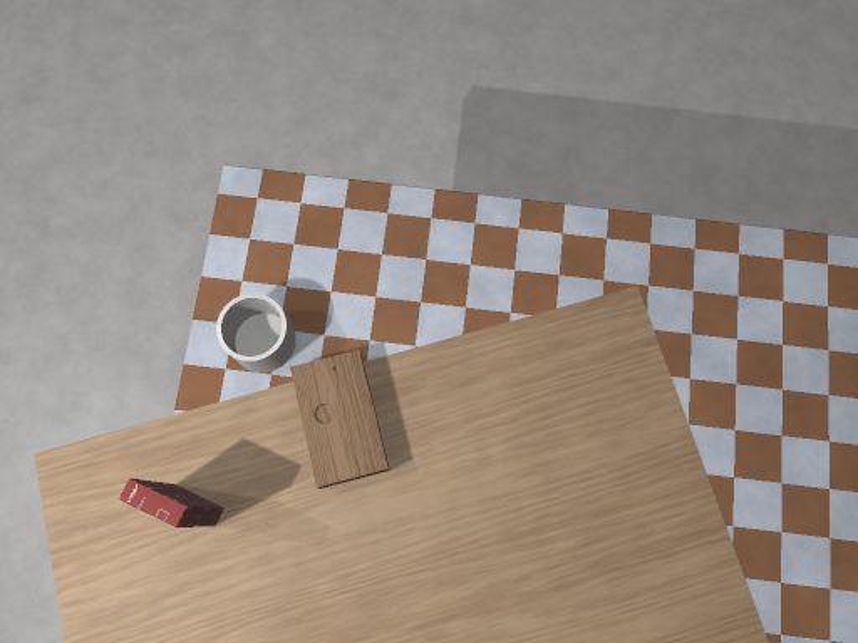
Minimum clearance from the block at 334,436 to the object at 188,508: 98 mm
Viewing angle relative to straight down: 14 deg
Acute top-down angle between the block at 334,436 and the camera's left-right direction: 75 deg
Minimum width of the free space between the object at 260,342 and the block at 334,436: 14 mm
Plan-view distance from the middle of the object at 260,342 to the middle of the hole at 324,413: 109 mm
